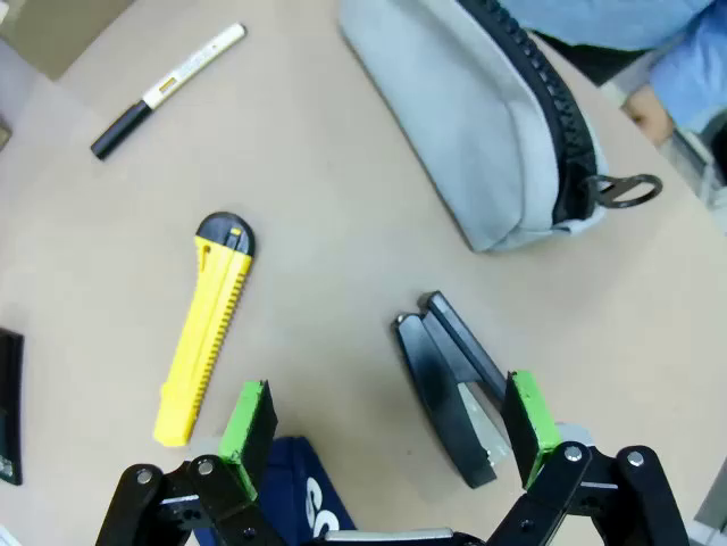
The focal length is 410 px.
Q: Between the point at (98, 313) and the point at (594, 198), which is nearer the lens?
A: point at (594, 198)
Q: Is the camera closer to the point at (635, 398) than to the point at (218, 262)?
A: No.
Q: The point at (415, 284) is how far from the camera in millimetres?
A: 253
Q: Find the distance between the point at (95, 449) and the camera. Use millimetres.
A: 219
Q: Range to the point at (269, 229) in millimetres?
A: 247
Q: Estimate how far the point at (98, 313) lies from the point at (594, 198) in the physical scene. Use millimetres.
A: 299
